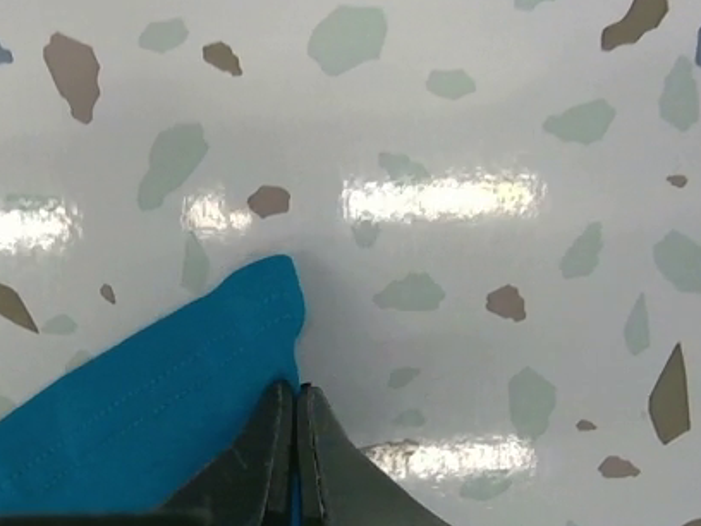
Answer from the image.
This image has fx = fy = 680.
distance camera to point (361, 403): 17.6 centimeters
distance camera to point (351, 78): 16.7 centimeters
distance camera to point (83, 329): 16.6 centimeters
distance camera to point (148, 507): 17.2 centimeters
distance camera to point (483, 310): 17.6 centimeters
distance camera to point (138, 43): 16.1 centimeters
